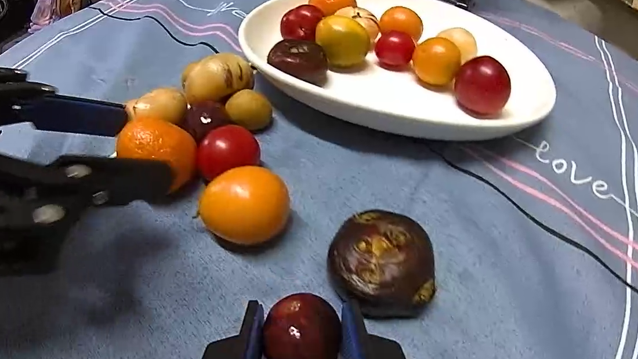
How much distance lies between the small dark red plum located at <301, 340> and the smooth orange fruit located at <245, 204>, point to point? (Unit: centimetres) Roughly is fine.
6cm
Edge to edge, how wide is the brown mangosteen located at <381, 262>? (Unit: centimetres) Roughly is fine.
4cm
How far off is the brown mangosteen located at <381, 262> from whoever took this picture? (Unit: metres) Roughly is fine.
0.13m
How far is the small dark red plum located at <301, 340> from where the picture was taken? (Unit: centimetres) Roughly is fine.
11cm
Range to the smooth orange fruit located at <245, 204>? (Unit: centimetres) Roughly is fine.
14cm
